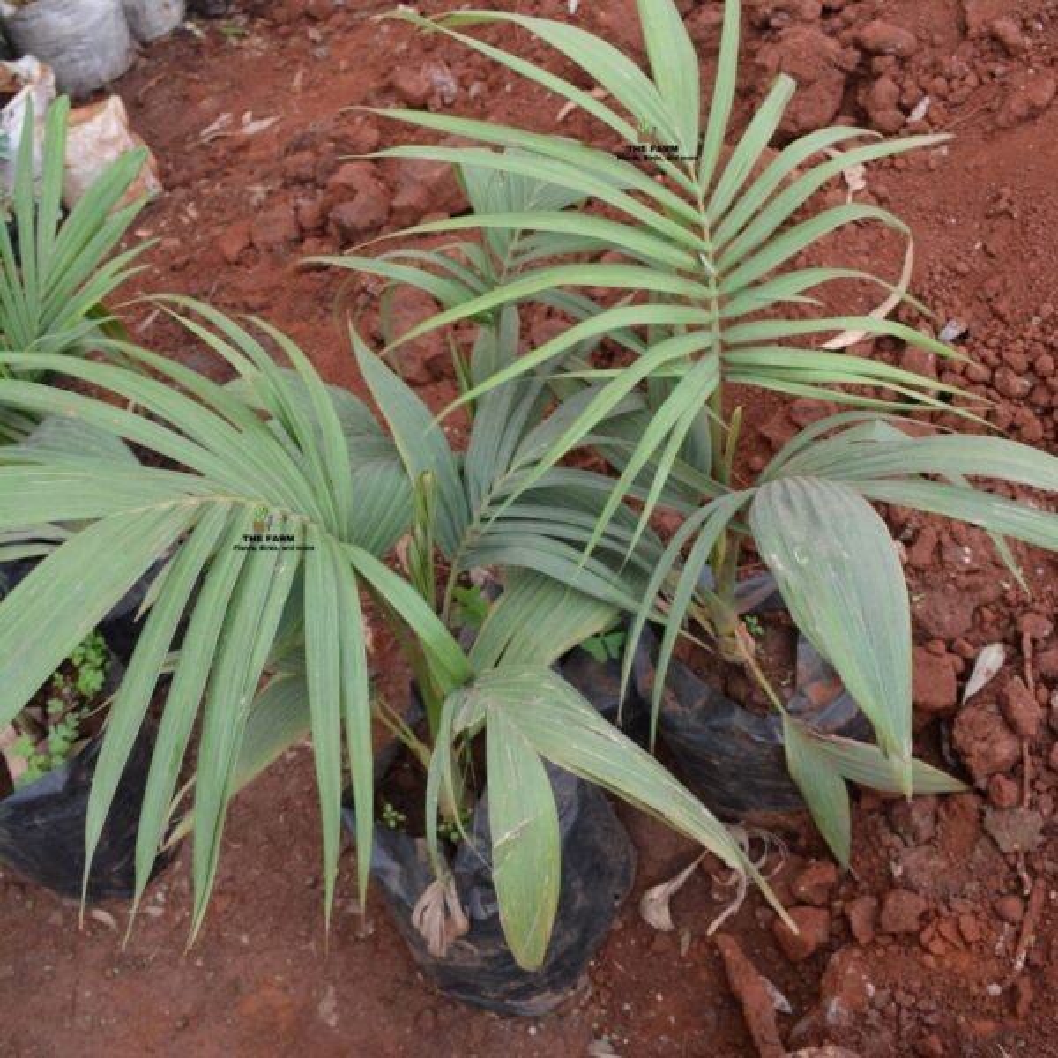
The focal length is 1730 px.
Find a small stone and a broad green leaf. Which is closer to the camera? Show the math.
Small stone: at (984, 741), depth ≈ 122.6 cm
Broad green leaf: at (327, 699), depth ≈ 93.5 cm
Comparison: 93.5 < 122.6
Closer: broad green leaf
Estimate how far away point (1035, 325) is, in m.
1.38
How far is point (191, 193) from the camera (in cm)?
181.0
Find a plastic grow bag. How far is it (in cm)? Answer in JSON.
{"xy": [475, 889], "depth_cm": 114.1}
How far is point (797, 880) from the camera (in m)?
1.25
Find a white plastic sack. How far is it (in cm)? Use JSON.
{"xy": [103, 149], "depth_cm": 177.8}
